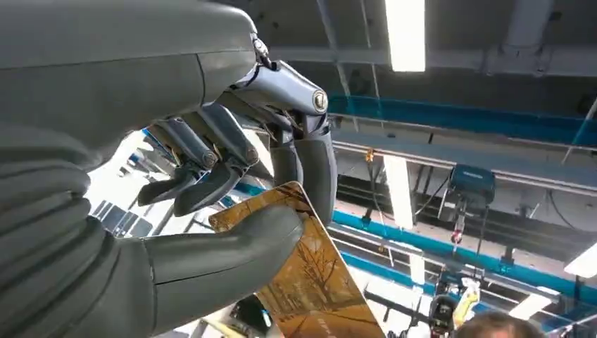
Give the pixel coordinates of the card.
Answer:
(310, 281)

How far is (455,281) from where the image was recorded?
124.20 inches

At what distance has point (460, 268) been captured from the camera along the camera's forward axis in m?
3.155
